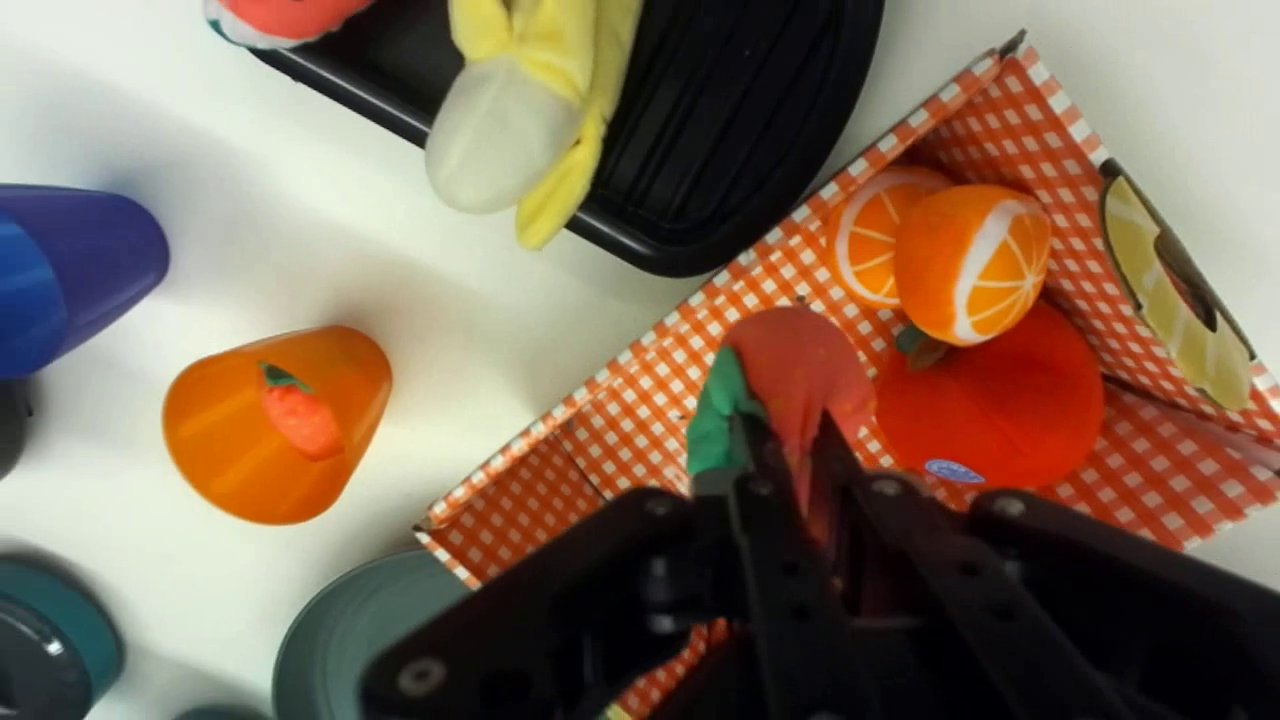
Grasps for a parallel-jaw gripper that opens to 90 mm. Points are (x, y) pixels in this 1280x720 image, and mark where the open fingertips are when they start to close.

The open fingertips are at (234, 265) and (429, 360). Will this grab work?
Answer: No

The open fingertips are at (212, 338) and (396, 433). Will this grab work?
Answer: Yes

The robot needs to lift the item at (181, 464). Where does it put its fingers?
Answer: [[250, 322], [382, 463]]

